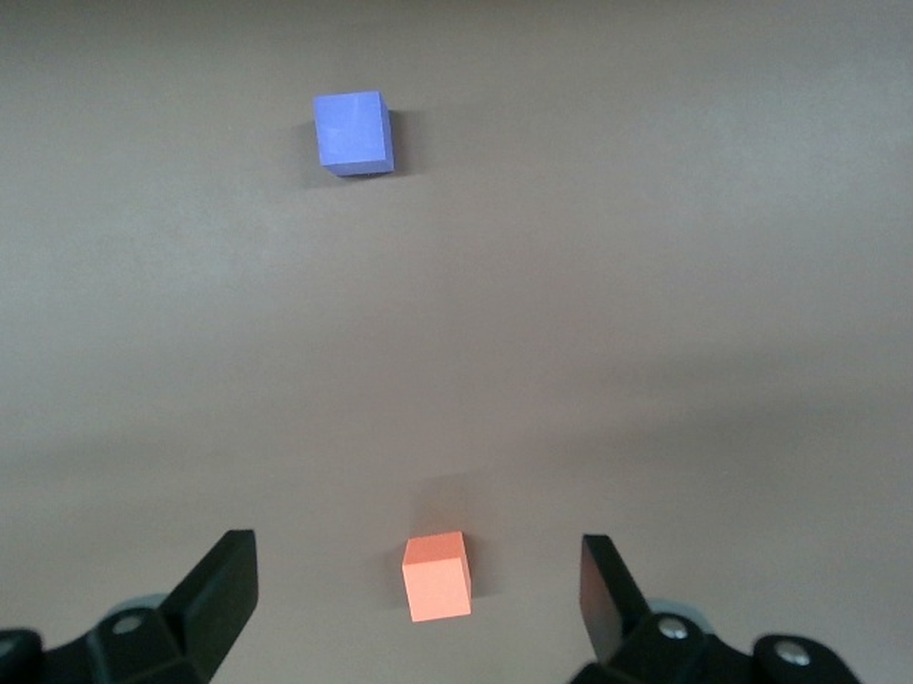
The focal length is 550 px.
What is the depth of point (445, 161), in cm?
55.0
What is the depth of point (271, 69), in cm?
53.8
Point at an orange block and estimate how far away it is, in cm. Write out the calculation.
Position in the image: (437, 576)
Edges: (430, 536), (443, 617)
Size in the image = sqrt((443 - 430)^2 + (617 - 536)^2) = 82 px
Physical size: about 8.2 cm
Depth = focal length * physical size / size in the image = 550 * 8.2 / 82 = 55.0 cm
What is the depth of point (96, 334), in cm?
57.6
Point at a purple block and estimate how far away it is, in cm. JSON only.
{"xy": [351, 133], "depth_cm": 49.2}
